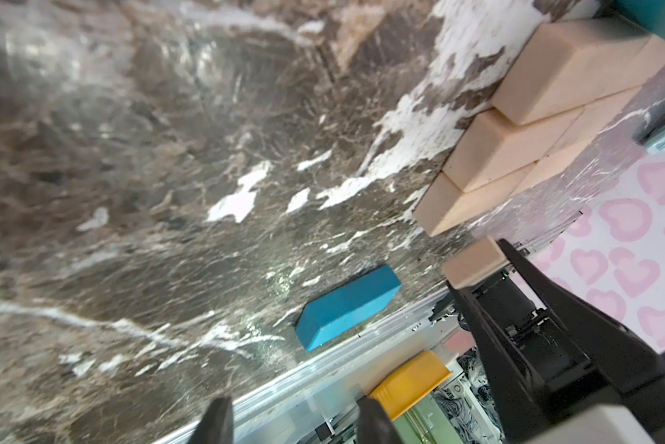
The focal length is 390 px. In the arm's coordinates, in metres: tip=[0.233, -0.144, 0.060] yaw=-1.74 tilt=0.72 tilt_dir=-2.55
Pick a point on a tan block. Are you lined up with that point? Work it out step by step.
Tan block: at (496, 146)
Where the gripper would land, going straight down: (212, 255)
Offset right in the picture ≈ 0.110 m
Offset up in the picture ≈ -0.003 m
Picture right, in the arm's axes = (cos(yaw), sin(yaw)) = (cos(-1.74), sin(-1.74)) = (-0.168, -0.986)
Picture up, in the arm's axes = (-sin(yaw), cos(yaw)) = (0.986, -0.168)
Move = offset right × picture right + offset up × picture up = 0.110 × (-0.168, -0.986) + (-0.003) × (0.986, -0.168) = (-0.021, -0.108) m
Goal = tip + move = (0.233, -0.144) + (-0.021, -0.108) = (0.212, -0.252) m
Length of the move = √((-0.021)² + (-0.108)²) = 0.110 m
Lined up (within 0.02 m)? 0.110 ≥ 0.02, so no
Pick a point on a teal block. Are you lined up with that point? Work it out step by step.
Teal block: at (357, 301)
Where the gripper would land, going straight down: (212, 255)
Offset right in the picture ≈ 0.062 m
Offset up in the picture ≈ -0.094 m
Picture right, in the arm's axes = (cos(yaw), sin(yaw)) = (cos(-1.74), sin(-1.74)) = (-0.168, -0.986)
Picture up, in the arm's axes = (-sin(yaw), cos(yaw)) = (0.986, -0.168)
Move = offset right × picture right + offset up × picture up = 0.062 × (-0.168, -0.986) + (-0.094) × (0.986, -0.168) = (-0.103, -0.045) m
Goal = tip + move = (0.233, -0.144) + (-0.103, -0.045) = (0.130, -0.189) m
Length of the move = √((-0.103)² + (-0.045)²) = 0.112 m
Lined up (within 0.02 m)? 0.112 ≥ 0.02, so no
